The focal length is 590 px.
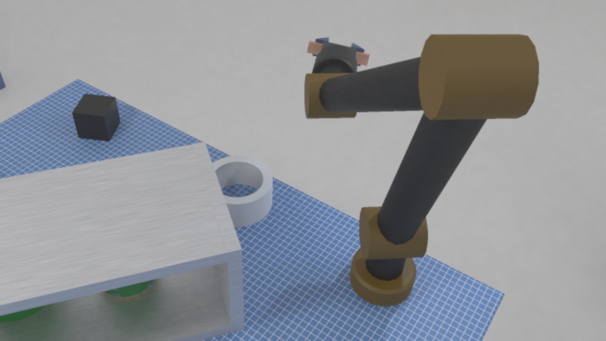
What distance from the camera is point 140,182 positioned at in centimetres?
70.0

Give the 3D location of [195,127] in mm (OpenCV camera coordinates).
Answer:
(-430, -172, 2365)

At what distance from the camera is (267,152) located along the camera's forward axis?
2277 mm

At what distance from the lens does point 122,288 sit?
72.9cm

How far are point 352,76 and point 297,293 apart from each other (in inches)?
11.59

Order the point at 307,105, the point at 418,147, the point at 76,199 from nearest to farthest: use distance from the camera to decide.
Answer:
the point at 418,147, the point at 76,199, the point at 307,105

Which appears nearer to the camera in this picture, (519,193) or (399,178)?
(399,178)

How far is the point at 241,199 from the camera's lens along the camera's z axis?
2.754 ft

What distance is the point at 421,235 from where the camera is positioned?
0.71 metres

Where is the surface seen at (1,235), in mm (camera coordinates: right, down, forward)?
(-323, 70, 631)

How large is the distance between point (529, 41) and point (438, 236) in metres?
1.62

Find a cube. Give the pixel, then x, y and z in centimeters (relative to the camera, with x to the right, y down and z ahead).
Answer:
(96, 117), at (-33.4, -8.6, 95.4)

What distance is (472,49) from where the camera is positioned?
433mm

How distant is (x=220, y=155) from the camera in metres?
0.98

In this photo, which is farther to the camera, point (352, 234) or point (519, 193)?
point (519, 193)

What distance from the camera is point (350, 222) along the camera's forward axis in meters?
0.88

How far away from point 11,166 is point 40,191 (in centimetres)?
29.7

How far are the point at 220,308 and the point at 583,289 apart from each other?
1521mm
